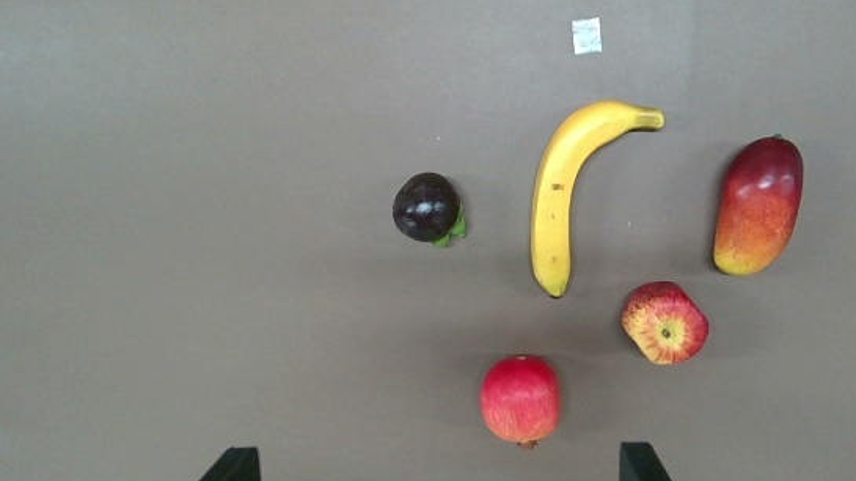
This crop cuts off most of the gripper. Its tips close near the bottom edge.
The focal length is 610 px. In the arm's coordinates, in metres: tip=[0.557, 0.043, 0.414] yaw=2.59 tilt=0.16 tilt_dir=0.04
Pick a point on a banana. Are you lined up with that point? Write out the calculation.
Banana: pixel (597, 123)
Going straight down, the gripper lands at: (531, 217)
Offset right in the picture: about 0.059 m
Offset up in the picture: about 0.086 m
Picture right, in the arm's axes = (cos(yaw), sin(yaw)) = (cos(2.59), sin(2.59)) = (-0.852, 0.524)
Picture up, in the arm's axes = (-sin(yaw), cos(yaw)) = (-0.524, -0.852)
Move = offset right * picture right + offset up * picture up = 0.059 * (-0.852, 0.524) + 0.086 * (-0.524, -0.852) = (-0.095, -0.042) m
Target = tip + move = (0.557, 0.043) + (-0.095, -0.042) = (0.462, 0.001) m
Length of the move = sqrt((-0.095)^2 + (-0.042)^2) = 0.104 m
Lined up (within 0.02 m)? 0.104 >= 0.02, so no
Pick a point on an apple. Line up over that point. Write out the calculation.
Apple: pixel (663, 323)
Going straight down, the gripper lands at: (531, 217)
Offset right in the picture: about 0.116 m
Offset up in the picture: about -0.084 m
Picture right, in the arm's axes = (cos(yaw), sin(yaw)) = (cos(2.59), sin(2.59)) = (-0.852, 0.524)
Picture up, in the arm's axes = (-sin(yaw), cos(yaw)) = (-0.524, -0.852)
Move = offset right * picture right + offset up * picture up = 0.116 * (-0.852, 0.524) + (-0.084) * (-0.524, -0.852) = (-0.055, 0.132) m
Target = tip + move = (0.557, 0.043) + (-0.055, 0.132) = (0.502, 0.175) m
Length of the move = sqrt((-0.055)^2 + 0.132^2) = 0.143 m
Lined up before the move (within 0.02 m)? 0.143 >= 0.02, so no
